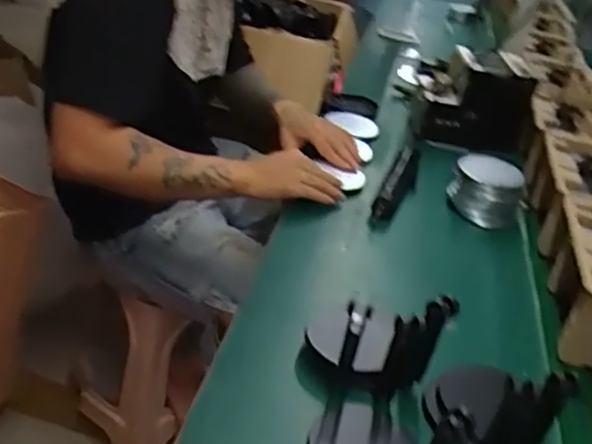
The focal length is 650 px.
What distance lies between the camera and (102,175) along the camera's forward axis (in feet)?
2.680

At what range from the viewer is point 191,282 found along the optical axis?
1.047m

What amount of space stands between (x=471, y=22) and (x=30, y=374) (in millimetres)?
1507

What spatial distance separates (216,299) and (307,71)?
0.571 metres

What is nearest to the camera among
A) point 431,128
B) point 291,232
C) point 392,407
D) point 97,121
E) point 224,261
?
point 392,407

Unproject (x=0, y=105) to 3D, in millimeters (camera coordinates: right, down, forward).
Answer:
(-665, -263, 1446)

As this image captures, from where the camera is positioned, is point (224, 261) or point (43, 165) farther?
point (43, 165)

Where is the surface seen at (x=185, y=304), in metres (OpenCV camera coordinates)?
(-0.183, 0.138, 1.076)

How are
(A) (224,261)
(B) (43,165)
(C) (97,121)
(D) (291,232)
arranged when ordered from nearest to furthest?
(C) (97,121) < (D) (291,232) < (A) (224,261) < (B) (43,165)

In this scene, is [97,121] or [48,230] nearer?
[97,121]

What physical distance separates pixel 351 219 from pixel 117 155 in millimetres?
335

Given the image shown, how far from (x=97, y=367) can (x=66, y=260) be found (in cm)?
27.2

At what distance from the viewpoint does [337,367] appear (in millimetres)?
642

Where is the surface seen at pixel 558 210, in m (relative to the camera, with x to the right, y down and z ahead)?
(0.345, -0.016, 0.867)

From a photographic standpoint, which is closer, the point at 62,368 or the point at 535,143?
the point at 535,143

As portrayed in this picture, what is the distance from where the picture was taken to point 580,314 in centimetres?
73.5

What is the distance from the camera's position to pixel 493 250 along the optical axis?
3.010 ft

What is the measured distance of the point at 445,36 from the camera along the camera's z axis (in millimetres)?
1912

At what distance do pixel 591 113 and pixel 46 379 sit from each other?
1.250m

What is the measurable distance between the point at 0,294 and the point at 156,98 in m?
0.392

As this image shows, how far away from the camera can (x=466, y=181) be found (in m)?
0.952

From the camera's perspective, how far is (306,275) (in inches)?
31.71

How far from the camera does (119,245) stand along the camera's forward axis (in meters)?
1.070
